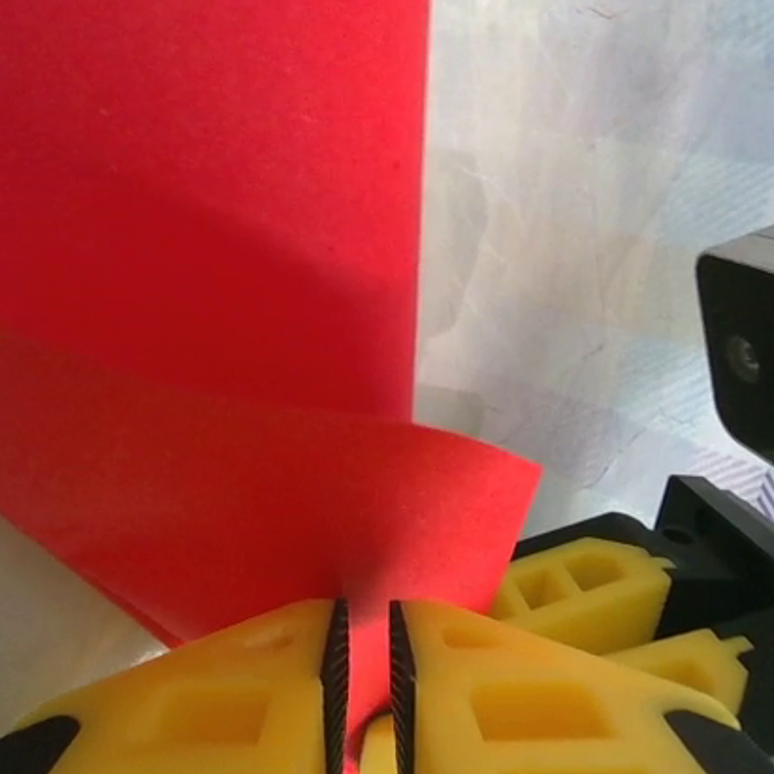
The arm's lateral step to align the jaws with the paper at (x=147, y=241) is 2 centimetres left.
For the fingers to point right at the paper at (x=147, y=241), the wrist-cam view says move up.
